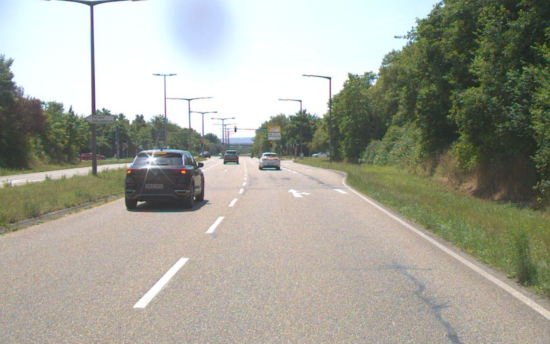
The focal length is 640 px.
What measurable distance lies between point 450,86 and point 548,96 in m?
8.79

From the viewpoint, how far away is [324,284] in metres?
7.46

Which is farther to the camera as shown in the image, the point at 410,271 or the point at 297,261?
the point at 297,261

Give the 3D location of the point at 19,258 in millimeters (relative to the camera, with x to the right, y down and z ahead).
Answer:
(-3684, 1191, 9603)

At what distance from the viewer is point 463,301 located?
652cm

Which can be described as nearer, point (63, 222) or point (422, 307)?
point (422, 307)

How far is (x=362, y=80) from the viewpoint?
7704 centimetres

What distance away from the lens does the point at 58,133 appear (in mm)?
79234

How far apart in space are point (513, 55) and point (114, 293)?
15.5m

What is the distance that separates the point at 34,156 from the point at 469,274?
67356 millimetres

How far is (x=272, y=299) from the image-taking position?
22.1 ft

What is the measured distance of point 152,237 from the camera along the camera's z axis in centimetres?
1164

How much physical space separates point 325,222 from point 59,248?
18.3ft

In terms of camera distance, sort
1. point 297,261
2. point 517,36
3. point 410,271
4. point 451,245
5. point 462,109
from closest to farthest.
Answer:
point 410,271, point 297,261, point 451,245, point 517,36, point 462,109

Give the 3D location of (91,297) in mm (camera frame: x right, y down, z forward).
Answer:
(-1934, 1258, 6987)

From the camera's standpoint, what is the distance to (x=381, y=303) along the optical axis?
21.4ft

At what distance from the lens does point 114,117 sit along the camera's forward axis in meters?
34.0

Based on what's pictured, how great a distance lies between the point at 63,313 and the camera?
6.33 meters

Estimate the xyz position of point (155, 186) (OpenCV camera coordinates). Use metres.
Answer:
(-3.03, 0.34, 16.58)

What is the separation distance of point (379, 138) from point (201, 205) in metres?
57.4

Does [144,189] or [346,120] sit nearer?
[144,189]

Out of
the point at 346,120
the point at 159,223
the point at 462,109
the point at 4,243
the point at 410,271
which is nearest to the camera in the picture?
the point at 410,271

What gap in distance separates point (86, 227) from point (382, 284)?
7800mm
